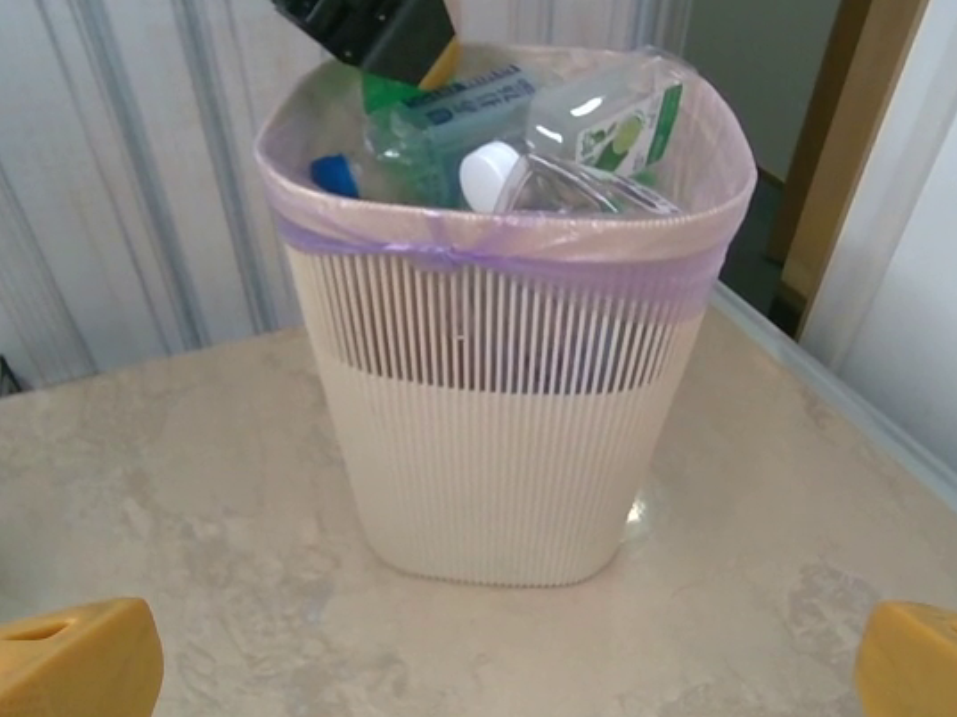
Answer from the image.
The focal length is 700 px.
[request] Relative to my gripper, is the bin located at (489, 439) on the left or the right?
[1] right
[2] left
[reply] [2] left
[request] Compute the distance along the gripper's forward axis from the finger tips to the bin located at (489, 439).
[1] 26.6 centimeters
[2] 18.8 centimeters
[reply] [1] 26.6 centimeters
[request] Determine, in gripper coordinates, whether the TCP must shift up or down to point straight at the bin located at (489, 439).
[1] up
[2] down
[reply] [2] down
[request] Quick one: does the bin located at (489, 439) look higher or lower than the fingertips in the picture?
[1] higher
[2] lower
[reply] [1] higher
